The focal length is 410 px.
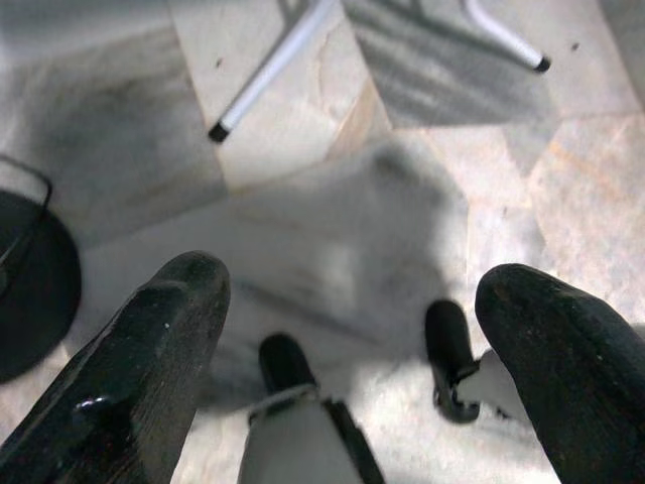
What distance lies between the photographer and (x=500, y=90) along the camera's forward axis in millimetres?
730

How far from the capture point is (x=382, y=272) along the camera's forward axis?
666mm

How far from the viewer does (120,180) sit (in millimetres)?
644

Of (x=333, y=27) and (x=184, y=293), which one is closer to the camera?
(x=184, y=293)

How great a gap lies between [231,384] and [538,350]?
60.7 cm

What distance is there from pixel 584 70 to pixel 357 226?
20.66 inches

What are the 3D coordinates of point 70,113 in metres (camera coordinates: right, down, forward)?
(-0.411, -0.197, 0.649)

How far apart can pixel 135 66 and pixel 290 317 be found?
481 millimetres

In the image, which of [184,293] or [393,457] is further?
[393,457]

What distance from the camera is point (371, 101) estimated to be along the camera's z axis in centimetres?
70.3

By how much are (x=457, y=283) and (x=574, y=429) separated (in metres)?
0.639

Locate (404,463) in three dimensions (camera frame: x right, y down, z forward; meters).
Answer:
(0.118, 0.347, 0.622)

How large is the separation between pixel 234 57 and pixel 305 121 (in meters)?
0.160

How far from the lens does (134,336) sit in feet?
0.207

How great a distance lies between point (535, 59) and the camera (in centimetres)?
70.7

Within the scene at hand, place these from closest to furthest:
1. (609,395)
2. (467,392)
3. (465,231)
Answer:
(609,395)
(467,392)
(465,231)

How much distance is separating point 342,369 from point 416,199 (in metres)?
0.303

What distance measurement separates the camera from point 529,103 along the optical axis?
734 mm

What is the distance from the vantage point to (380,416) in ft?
2.060

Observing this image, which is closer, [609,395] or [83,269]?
[609,395]

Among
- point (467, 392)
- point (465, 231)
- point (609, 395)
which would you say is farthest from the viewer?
point (465, 231)

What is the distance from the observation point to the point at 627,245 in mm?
727

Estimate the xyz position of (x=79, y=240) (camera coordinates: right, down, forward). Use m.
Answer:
(-0.384, 0.005, 0.629)
